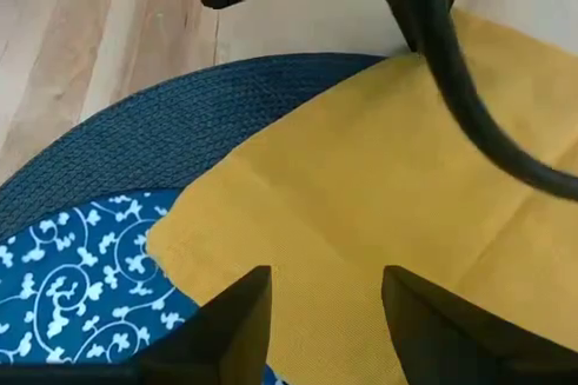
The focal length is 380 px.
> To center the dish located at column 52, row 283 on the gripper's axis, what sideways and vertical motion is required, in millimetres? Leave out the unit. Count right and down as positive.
[-114, +31]
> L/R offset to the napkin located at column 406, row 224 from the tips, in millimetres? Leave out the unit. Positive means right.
+40
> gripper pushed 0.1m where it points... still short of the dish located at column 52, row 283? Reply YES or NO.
NO.
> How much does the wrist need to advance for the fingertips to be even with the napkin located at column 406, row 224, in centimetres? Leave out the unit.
5.8
